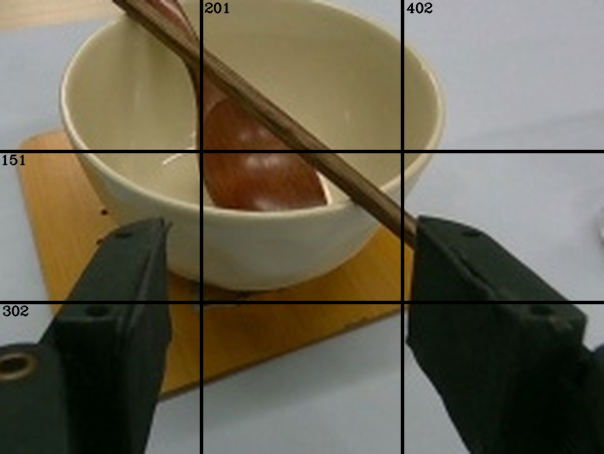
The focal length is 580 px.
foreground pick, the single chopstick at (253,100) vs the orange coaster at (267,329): the single chopstick
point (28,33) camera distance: 31.6 centimetres
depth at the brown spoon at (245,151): 20.0 centimetres
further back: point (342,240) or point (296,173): point (296,173)
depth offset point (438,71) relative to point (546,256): 8.5 centimetres
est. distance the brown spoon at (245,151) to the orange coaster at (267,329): 6.2 centimetres
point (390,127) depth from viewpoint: 21.3 centimetres
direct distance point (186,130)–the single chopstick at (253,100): 7.2 centimetres
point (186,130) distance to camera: 23.3 centimetres
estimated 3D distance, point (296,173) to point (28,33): 21.2 centimetres
